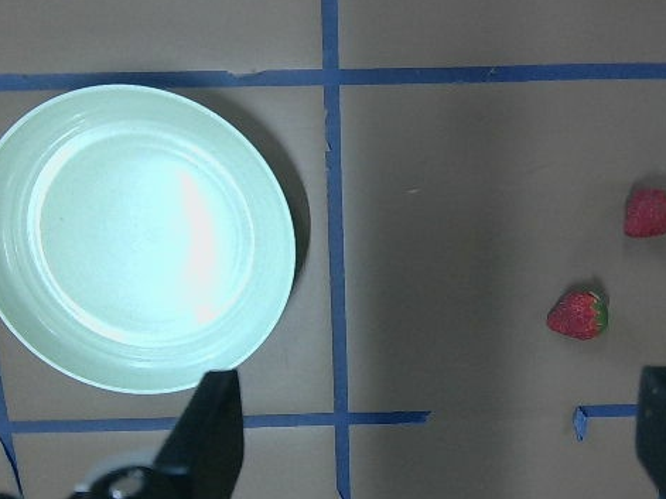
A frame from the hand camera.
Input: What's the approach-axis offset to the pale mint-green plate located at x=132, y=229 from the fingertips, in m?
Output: 0.269m
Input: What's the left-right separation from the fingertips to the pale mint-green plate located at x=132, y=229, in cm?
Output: left by 18.6cm
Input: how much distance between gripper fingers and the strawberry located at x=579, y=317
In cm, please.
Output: 29.4cm
